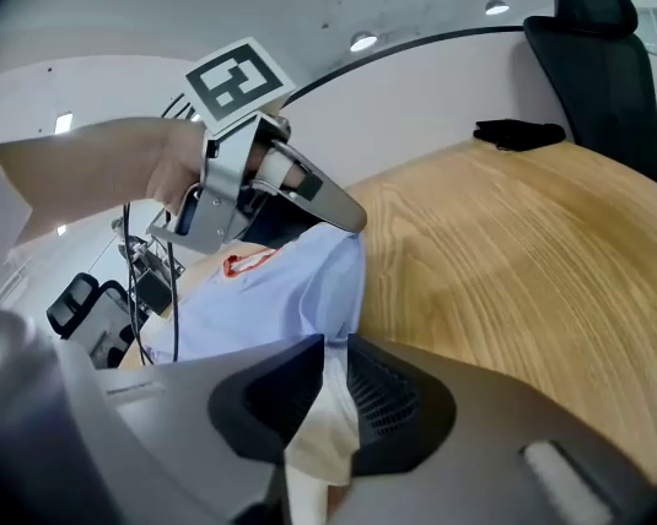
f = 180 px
Camera-wise, the spot at x=434, y=222 or the spot at x=335, y=388, which is closer?

spot at x=335, y=388

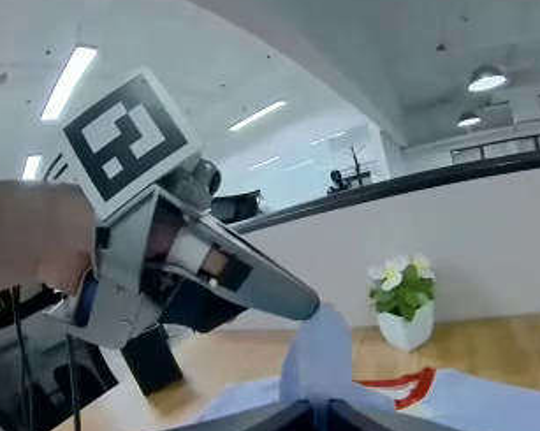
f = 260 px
Camera-wise, the spot at x=192, y=271 or the spot at x=310, y=175, which is closer?

spot at x=192, y=271

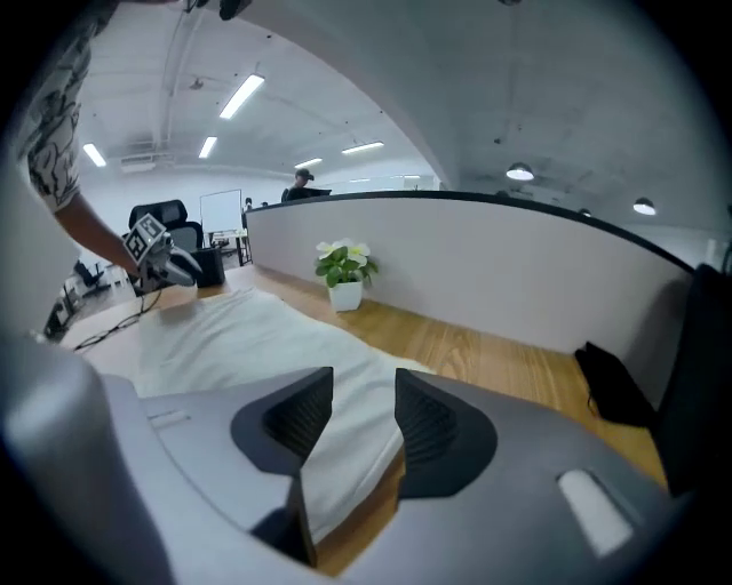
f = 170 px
Camera-wise, the spot at x=267, y=136 or the spot at x=392, y=216, which is closer?

spot at x=392, y=216

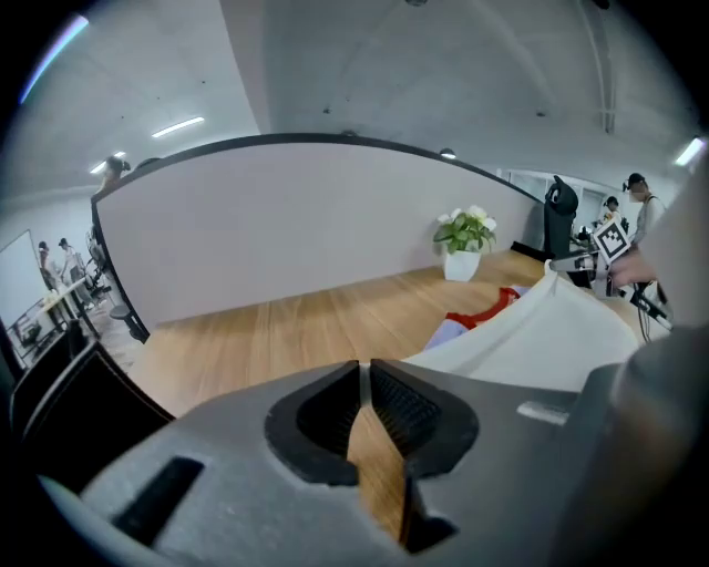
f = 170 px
Camera-wise, the spot at x=347, y=251 or the spot at x=269, y=207, which is closer?

spot at x=269, y=207

